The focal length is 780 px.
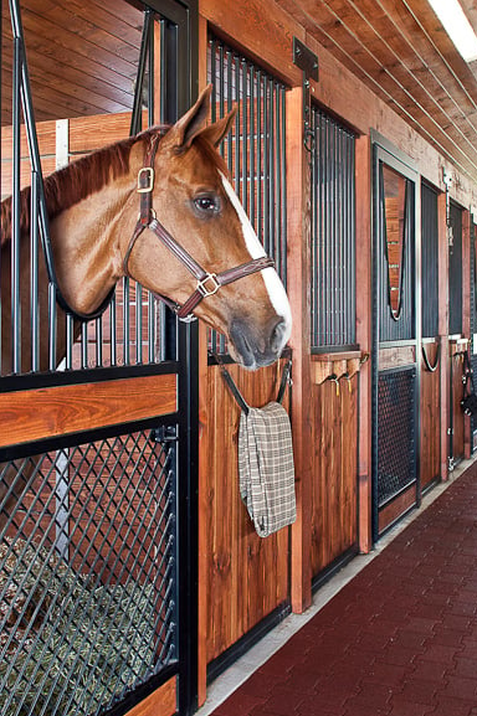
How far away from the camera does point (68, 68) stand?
3.79 metres

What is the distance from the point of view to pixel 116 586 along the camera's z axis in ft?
7.20

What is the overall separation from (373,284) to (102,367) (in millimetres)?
2547

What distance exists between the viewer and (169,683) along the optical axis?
2.30 m

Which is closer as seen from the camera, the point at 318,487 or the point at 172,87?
the point at 172,87

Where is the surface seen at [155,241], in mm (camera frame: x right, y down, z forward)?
(-202, -286, 1885)

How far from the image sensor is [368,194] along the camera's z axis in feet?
13.4

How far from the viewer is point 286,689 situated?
258 centimetres

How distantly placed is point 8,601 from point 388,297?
3.27m

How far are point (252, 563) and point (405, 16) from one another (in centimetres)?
281

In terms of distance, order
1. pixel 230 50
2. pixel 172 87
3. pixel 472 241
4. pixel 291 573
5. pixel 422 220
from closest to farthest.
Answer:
1. pixel 172 87
2. pixel 230 50
3. pixel 291 573
4. pixel 422 220
5. pixel 472 241

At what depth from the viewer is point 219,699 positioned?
2.50 meters

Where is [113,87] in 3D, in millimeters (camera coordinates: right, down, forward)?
(-687, -1492, 4175)

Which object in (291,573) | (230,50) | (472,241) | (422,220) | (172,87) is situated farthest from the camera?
(472,241)

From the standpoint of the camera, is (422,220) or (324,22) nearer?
(324,22)

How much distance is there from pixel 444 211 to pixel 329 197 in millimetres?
2376

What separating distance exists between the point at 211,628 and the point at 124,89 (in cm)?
294

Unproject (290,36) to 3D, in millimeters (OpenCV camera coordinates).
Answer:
(204, -1275, 3029)

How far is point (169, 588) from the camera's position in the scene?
7.61ft

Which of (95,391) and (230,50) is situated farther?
(230,50)

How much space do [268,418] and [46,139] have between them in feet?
5.24

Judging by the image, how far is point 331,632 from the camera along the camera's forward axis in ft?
10.1

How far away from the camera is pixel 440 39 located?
169 inches
